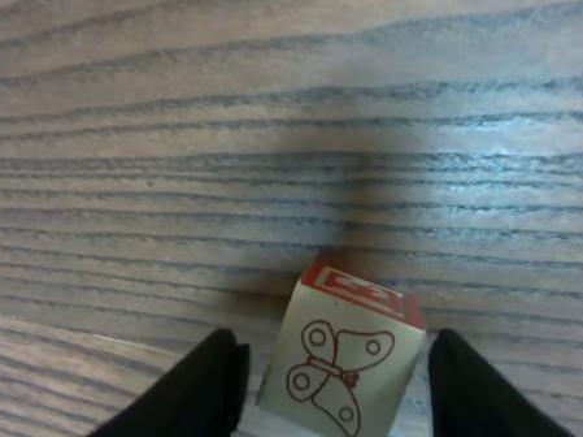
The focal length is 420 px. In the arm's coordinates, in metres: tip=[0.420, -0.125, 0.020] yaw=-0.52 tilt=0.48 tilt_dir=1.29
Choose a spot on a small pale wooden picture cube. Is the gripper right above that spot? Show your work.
Small pale wooden picture cube: pixel (352, 337)
Where the gripper would land: (318, 352)
Offset right in the image ≈ 0.008 m
Offset up in the image ≈ 0.006 m
Image right, in the arm's axes = (cos(yaw), sin(yaw)) = (cos(-0.52), sin(-0.52)) = (0.868, -0.497)
Image up, in the arm's axes = (-sin(yaw), cos(yaw)) = (0.497, 0.868)
Move = offset right × image right + offset up × image up = 0.008 × (0.868, -0.497) + 0.006 × (0.497, 0.868) = (0.010, 0.001) m
Goal = tip + move = (0.420, -0.125) + (0.010, 0.001) = (0.430, -0.124) m
Length of the move = √(0.010² + 0.001²) = 0.010 m
Lined up (within 0.02 m)? 0.010 < 0.02, so yes
